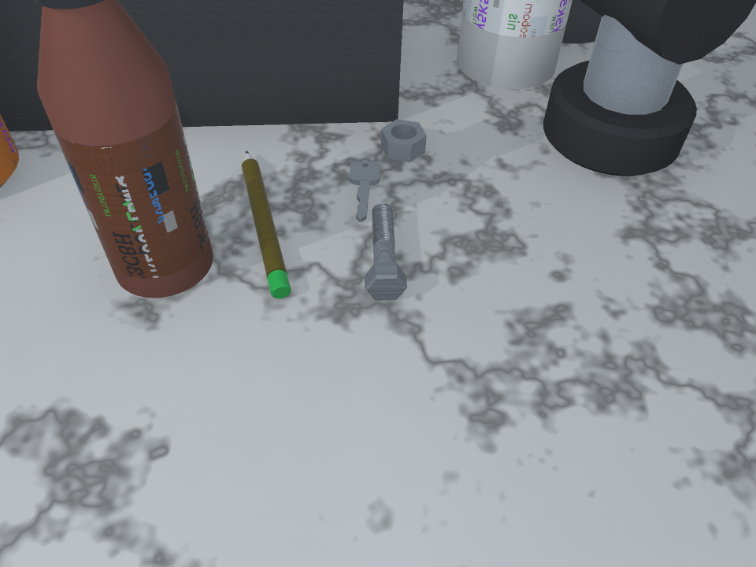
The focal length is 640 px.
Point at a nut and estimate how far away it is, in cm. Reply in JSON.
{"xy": [405, 146], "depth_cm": 40.4}
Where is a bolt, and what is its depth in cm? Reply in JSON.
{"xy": [385, 266], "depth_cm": 32.4}
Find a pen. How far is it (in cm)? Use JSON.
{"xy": [265, 229], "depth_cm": 35.3}
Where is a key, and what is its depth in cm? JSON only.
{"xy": [364, 179], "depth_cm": 39.4}
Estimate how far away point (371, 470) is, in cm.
27.1
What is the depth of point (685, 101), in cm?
40.2
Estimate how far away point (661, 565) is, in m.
0.25
